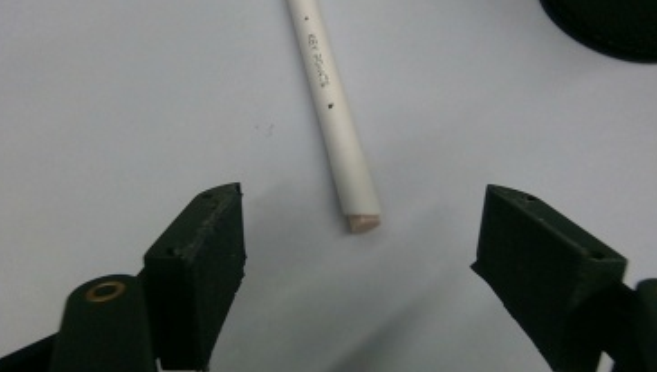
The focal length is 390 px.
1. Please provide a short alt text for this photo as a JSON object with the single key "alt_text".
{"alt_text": "A slender white stick with small printed markings lies on a pale surface between two dark gripper fingers."}
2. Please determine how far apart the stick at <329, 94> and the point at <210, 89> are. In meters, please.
0.054 m
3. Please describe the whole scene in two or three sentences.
A slender white stick with small dark printing lies on a plain, pale surface and extends beyond the top edge of the photo. Two dark gripper fingers stand open at the lower left and lower right. Part of a black object with a curved edge is visible in the upper right corner.
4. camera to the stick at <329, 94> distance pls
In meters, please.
0.152 m
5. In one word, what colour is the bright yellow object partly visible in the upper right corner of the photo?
Black
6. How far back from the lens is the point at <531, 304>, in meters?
0.080 m
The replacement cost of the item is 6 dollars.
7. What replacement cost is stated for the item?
The stated replacement cost is 6 dollars.
